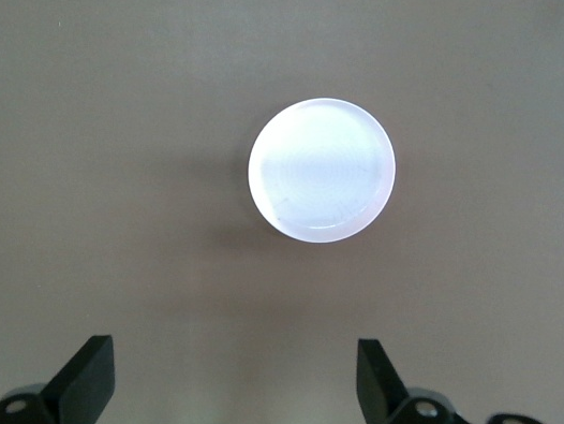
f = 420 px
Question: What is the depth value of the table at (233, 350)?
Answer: 61.4 cm

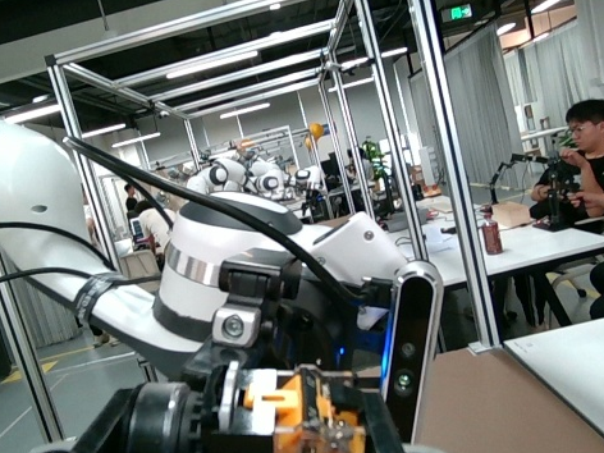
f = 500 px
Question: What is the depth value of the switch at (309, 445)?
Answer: 12.4 cm

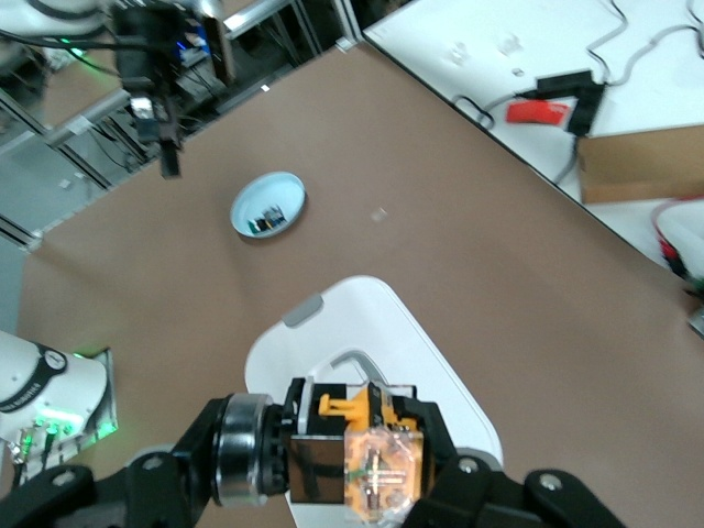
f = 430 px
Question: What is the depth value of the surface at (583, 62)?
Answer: 92.2 cm

